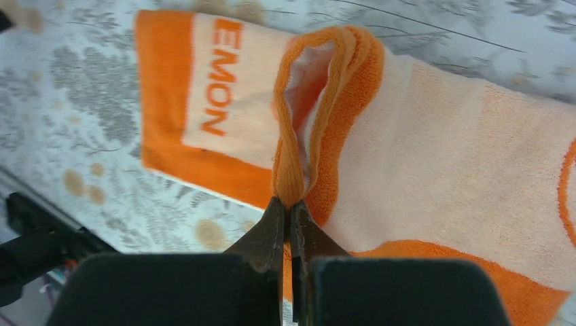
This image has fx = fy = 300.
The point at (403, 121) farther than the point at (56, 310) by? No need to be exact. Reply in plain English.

The point at (403, 121) is farther by 21 cm.

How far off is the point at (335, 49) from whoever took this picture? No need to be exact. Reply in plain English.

Its depth is about 14 cm.

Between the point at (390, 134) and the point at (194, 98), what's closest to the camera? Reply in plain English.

The point at (390, 134), I think.

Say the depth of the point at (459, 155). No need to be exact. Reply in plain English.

23 cm from the camera.

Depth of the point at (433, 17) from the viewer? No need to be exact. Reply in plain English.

Approximately 22 cm.

